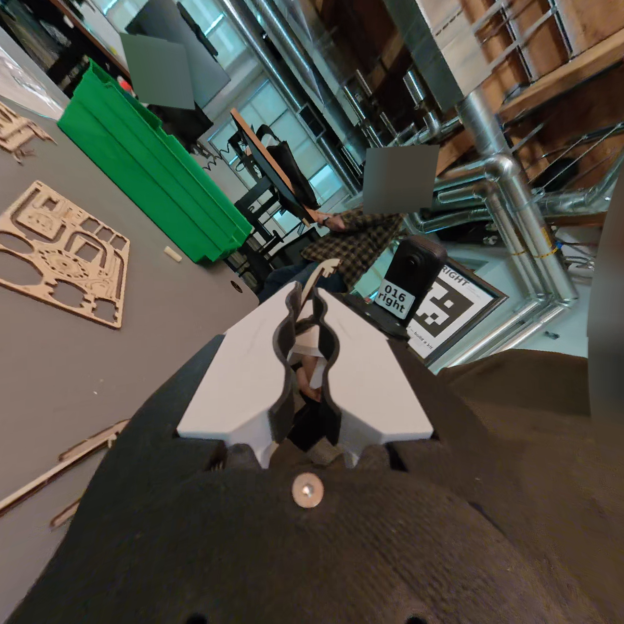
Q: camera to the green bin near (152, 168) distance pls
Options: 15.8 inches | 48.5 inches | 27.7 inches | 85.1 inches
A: 15.8 inches
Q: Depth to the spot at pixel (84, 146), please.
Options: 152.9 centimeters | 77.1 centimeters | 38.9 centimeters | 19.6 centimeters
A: 38.9 centimeters
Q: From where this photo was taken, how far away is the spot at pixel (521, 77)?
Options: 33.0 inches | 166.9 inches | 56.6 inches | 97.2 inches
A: 97.2 inches
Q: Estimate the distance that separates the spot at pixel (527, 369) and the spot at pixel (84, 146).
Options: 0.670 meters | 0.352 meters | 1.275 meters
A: 0.670 meters
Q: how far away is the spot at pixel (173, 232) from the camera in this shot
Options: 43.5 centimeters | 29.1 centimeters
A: 43.5 centimeters
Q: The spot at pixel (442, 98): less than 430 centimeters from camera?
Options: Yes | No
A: Yes
